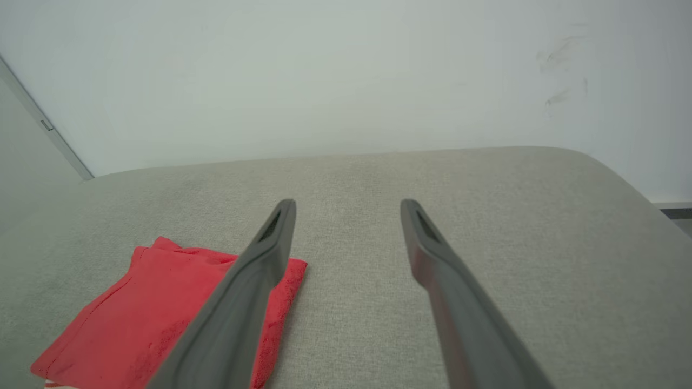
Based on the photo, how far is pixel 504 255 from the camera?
27.3 cm

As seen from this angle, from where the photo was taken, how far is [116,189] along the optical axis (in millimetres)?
523

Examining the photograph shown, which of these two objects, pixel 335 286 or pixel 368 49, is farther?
pixel 368 49

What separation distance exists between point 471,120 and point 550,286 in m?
0.467

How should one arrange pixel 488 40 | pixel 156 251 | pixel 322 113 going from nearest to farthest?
pixel 156 251 < pixel 488 40 < pixel 322 113

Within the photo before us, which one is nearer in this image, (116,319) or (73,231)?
(116,319)

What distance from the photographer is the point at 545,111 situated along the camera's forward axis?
58.2 cm

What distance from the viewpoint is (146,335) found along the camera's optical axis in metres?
0.221

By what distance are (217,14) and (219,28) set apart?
1.02 inches

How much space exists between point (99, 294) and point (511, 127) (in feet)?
2.622

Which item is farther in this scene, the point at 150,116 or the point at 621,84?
the point at 150,116

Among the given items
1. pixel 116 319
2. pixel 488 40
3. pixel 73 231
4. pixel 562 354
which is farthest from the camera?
pixel 488 40

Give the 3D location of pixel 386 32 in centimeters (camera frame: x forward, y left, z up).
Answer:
(53.7, -8.5, 32.5)

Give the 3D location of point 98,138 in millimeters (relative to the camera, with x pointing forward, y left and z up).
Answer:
(812, 784, 167)

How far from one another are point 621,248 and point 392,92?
1.582ft

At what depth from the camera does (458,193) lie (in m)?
0.362

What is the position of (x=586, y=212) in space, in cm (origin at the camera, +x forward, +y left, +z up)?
(31.1, -29.4, -2.7)

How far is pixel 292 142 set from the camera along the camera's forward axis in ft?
2.344

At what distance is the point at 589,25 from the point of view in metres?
0.481

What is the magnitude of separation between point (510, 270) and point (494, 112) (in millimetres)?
465

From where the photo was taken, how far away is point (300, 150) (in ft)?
2.370

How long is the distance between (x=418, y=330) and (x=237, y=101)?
656 millimetres

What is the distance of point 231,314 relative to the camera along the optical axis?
0.202 feet
